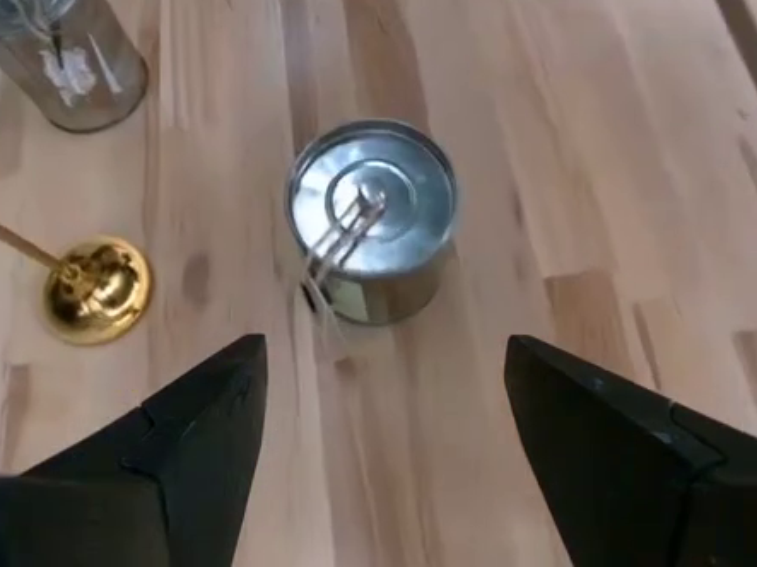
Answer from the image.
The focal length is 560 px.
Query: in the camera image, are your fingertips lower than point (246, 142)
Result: Yes
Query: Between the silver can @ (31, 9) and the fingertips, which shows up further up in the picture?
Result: The silver can @ (31, 9)
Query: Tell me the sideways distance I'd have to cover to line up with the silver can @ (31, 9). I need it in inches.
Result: 7.1 to the left
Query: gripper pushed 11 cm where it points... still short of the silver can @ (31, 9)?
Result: Yes
